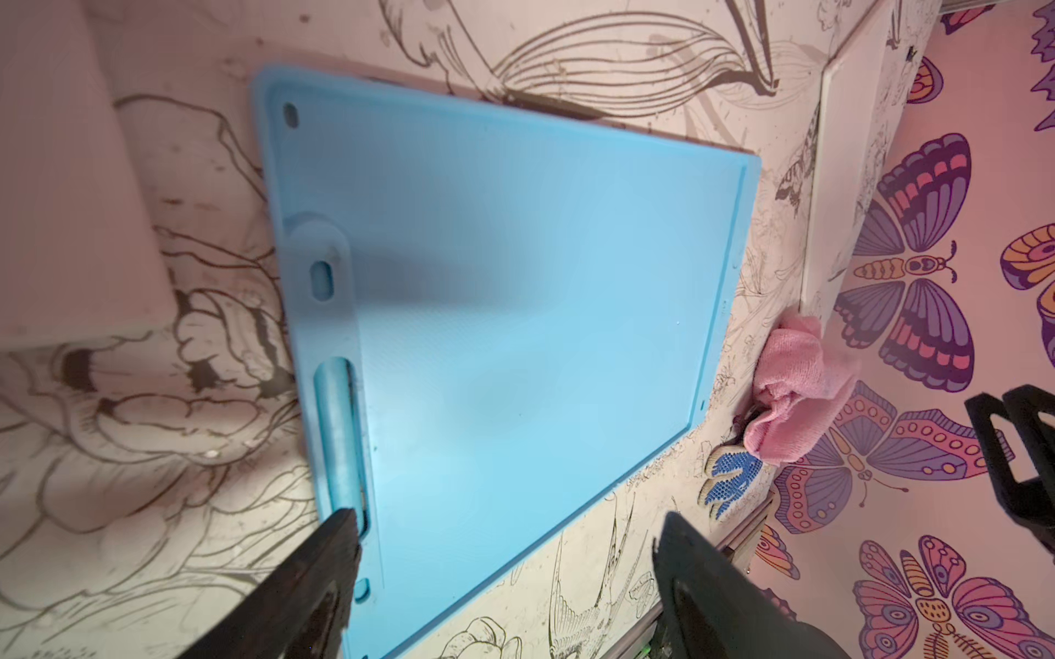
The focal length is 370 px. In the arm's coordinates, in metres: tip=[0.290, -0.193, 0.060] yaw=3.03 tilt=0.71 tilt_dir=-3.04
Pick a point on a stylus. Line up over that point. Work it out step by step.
Stylus: at (339, 434)
Going straight down, the gripper lands at: (420, 437)
Gap right in the image ≈ -0.025 m
Gap up in the image ≈ 0.013 m
Image right, in the arm's axes = (cos(yaw), sin(yaw)) = (cos(3.03), sin(3.03)) = (-0.994, 0.111)
Image up, in the arm's axes = (-sin(yaw), cos(yaw)) = (-0.111, -0.994)
Move = gap right × image right + gap up × image up = -0.025 × (-0.994, 0.111) + 0.013 × (-0.111, -0.994) = (0.023, -0.016) m
Goal = tip + move = (0.290, -0.193) + (0.023, -0.016) = (0.313, -0.209) m
Distance to move = √(0.023² + (-0.016)²) = 0.028 m
Lined up before moving (within 0.02 m)? 0.028 ≥ 0.02, so no
